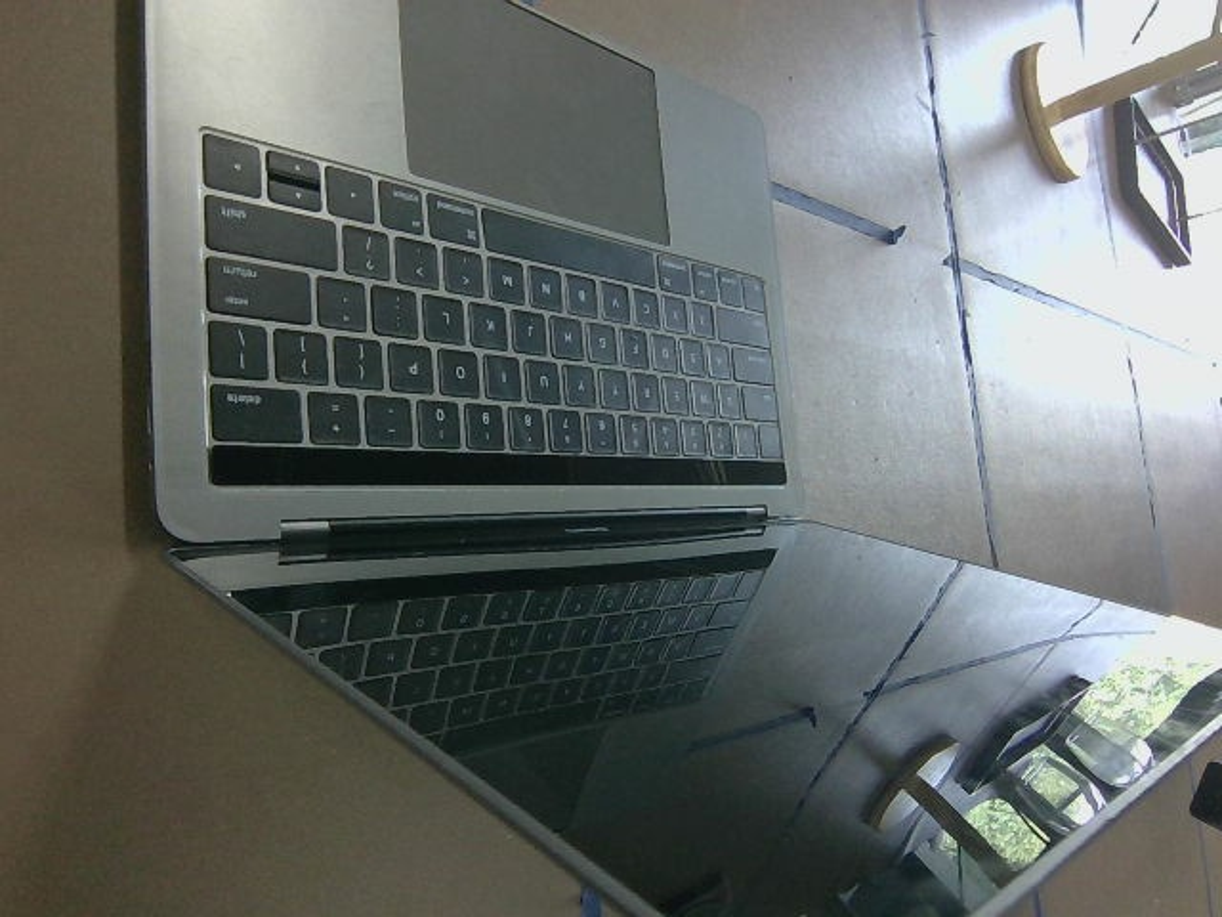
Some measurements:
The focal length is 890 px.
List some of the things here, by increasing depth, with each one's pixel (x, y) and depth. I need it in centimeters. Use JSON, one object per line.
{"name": "gray laptop", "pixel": [411, 260], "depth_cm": 30.3}
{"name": "round wooden stand", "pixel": [1056, 128], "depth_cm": 83.1}

